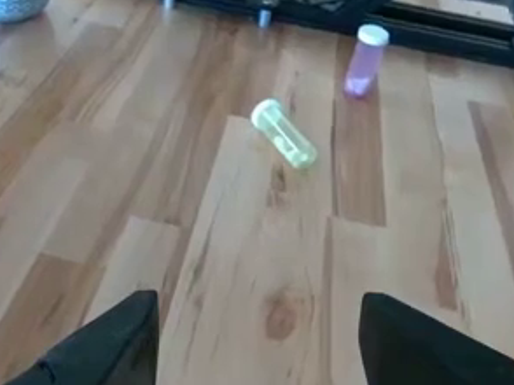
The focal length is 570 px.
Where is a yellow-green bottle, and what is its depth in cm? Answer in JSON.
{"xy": [287, 133], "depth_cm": 45.1}
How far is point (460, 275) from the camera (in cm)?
38.0
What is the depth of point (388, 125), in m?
0.504
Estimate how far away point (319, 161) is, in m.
0.452
